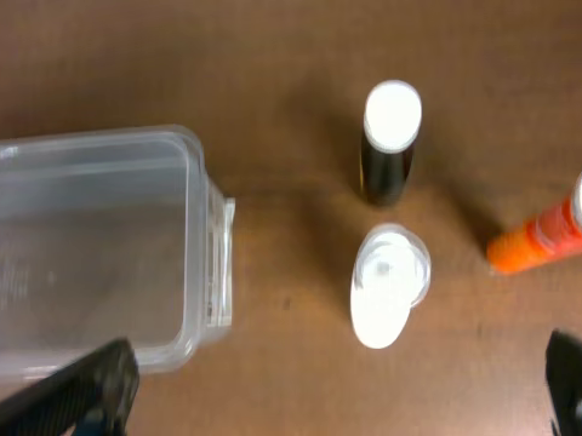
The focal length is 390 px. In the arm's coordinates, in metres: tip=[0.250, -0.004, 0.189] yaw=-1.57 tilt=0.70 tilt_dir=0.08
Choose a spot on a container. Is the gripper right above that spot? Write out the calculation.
Container: at (87, 216)
Where the gripper would land: (342, 337)
Error right in the picture ≈ -0.211 m
Error up in the picture ≈ 0.093 m
Picture right, in the arm's axes = (cos(yaw), sin(yaw)) = (cos(-1.57), sin(-1.57)) = (0.001, -1.000)
Picture up, in the arm's axes = (-sin(yaw), cos(yaw)) = (1.000, 0.001)
Move = error right × picture right + error up × picture up = -0.211 × (0.001, -1.000) + 0.093 × (1.000, 0.001) = (0.093, 0.211) m
Target = tip + move = (0.250, -0.004) + (0.093, 0.211) = (0.343, 0.207) m
Length of the move = √(0.093² + 0.211²) = 0.231 m
Lined up (within 0.02 m)? 0.231 ≥ 0.02, so no
